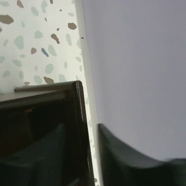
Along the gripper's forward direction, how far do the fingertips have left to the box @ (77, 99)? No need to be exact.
Around 1 centimeter to go.
